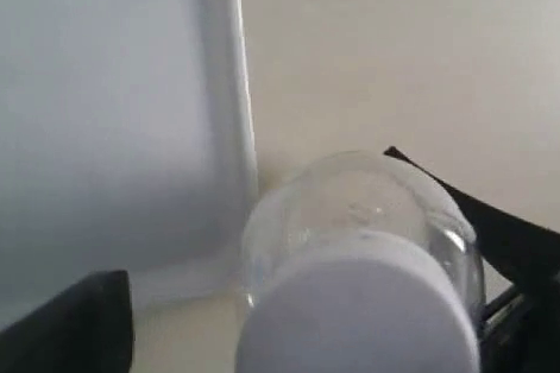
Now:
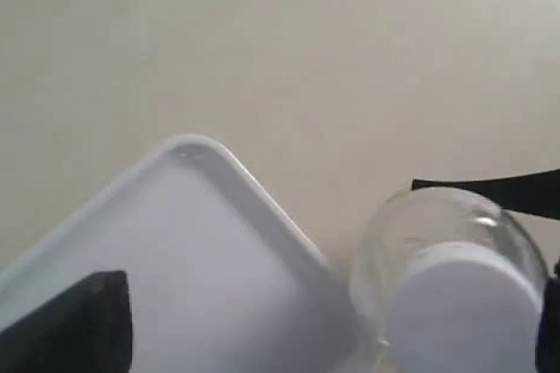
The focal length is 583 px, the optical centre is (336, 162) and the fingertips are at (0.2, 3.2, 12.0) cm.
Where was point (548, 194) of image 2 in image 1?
[524, 248]
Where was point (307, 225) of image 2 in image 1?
[259, 118]
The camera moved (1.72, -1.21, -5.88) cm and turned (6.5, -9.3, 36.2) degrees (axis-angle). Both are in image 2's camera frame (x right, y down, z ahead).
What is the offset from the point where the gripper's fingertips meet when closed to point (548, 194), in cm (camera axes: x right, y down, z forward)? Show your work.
In image 1: (524, 248)
Lens distortion: small
Without the rotation = (524, 248) rotated by (-6.5, 9.3, -36.2) degrees = (670, 151)
Shift in x = 670 - 548 = 122 px
Pixels from centre = 670 - 336 = 334 px
Depth = (focal length * move right - pixels from centre * move ahead) / shift = (583 * 1.72 - 334 * (-5.88)) / 122 = (1002.76 - (-1963.92)) / 122 = 2966.68 / 122 = 24.3 cm
Right of the camera = (x - centre x) * depth / focal length = (548 - 336) * 24.3 / 583 = 8.8 cm
Down from the camera = (y - centre y) * depth / focal length = (194 - 162) * 24.3 / 583 = 1.3 cm
Offset = (right, down, depth) - fingertips = (8.8, 1.3, 24.3) - (0.2, 3.2, 12.0) = (8.6, -1.9, 12.3) cm
Between the fingers? no
